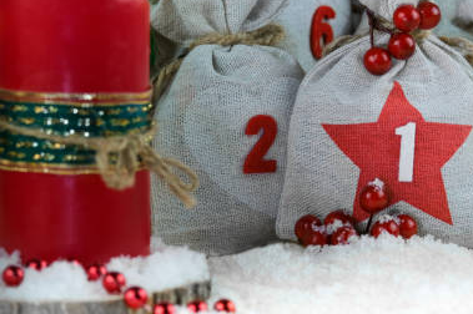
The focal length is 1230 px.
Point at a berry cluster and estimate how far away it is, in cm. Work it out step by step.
Pixel: (347, 224)
Edges: (295, 233), (412, 217)
Span in the image = sqrt((412 - 295)^2 + (233 - 217)^2) = 118 px
True span: about 5.2 cm
Depth = focal length * true span / span in the image = 1230 * 5.2 / 118 = 54.2 cm
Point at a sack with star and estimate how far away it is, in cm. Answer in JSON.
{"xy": [399, 126], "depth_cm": 55.4}
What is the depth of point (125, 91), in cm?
45.6
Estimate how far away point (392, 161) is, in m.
0.554
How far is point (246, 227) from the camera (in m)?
0.569
